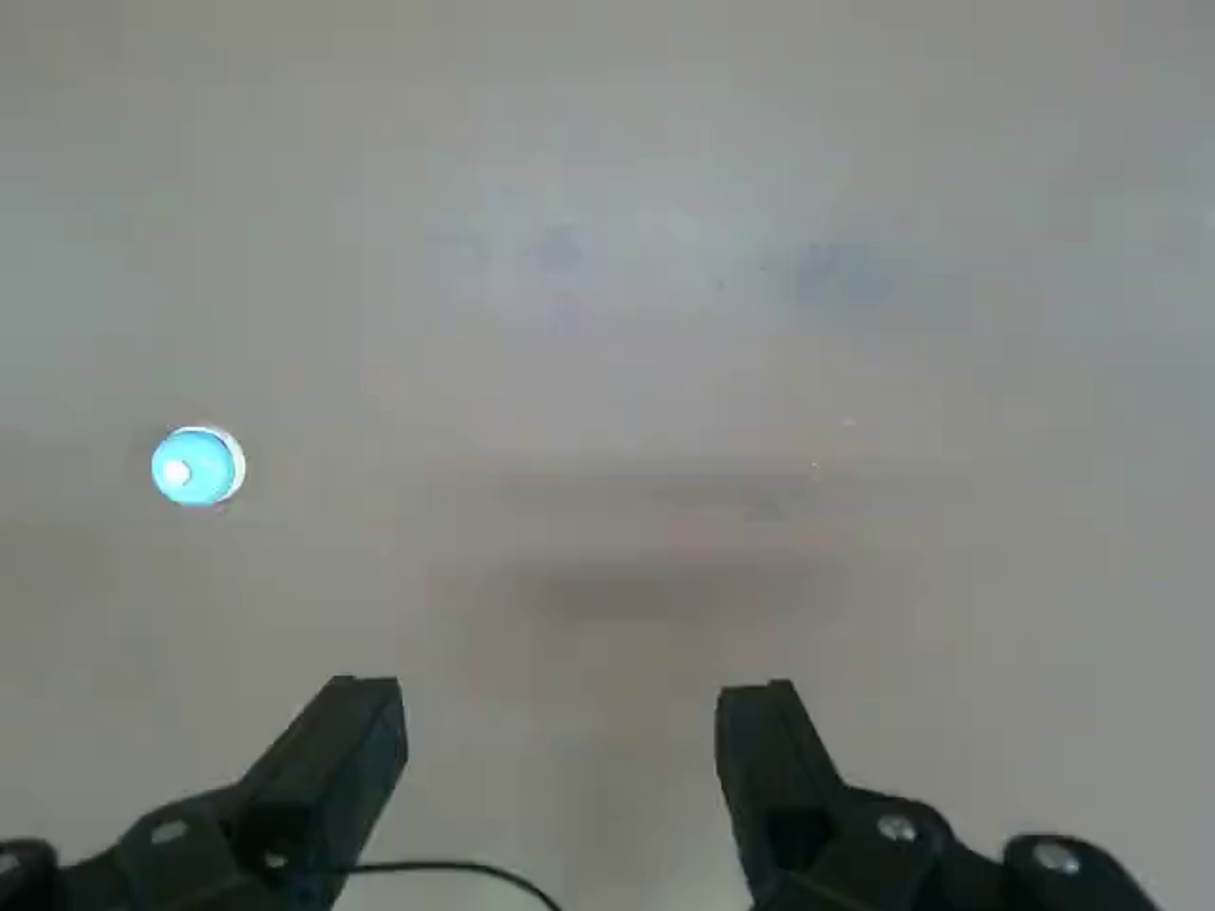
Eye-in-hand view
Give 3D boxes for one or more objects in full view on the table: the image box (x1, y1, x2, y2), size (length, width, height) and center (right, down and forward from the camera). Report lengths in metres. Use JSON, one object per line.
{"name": "light blue round cap", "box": [152, 429, 237, 507], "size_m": [0.058, 0.053, 0.037], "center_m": [-0.318, 0.009, 0.571]}

